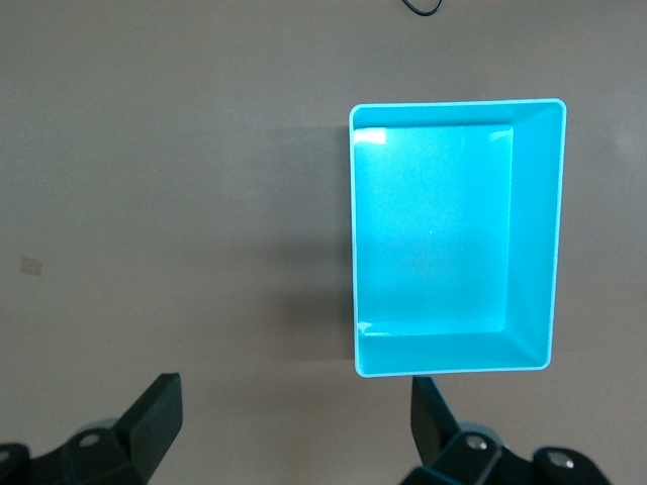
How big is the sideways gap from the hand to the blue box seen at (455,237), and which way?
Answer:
right by 7.7 in
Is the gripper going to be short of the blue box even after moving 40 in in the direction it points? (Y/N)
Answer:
N
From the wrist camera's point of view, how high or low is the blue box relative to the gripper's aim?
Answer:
up by 0.9 in
